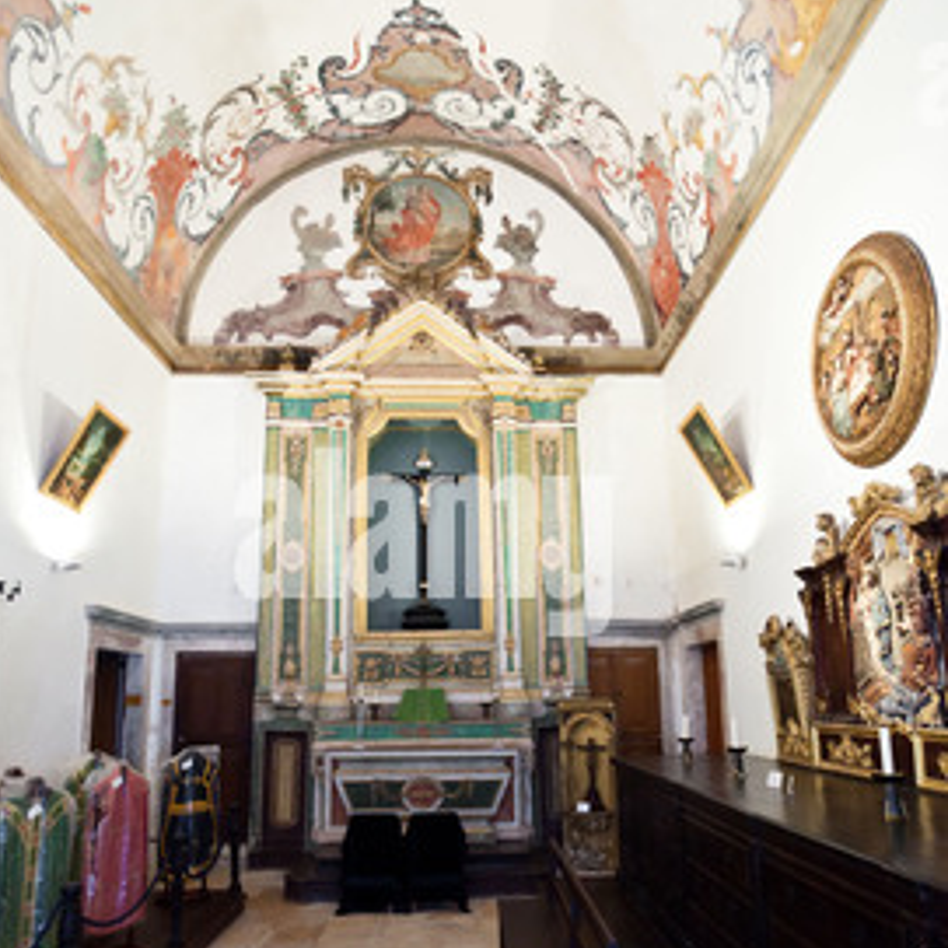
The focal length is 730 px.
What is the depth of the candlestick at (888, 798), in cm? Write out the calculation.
Endpoints: (885, 766), (897, 823)
True size ≈ 24.1 cm
Size in the image = √((897 - 885)² + (823 - 766)²) = 58 px
Depth = focal length × true size / size in the image = 730 × 24.1 / 58 = 303.3 cm
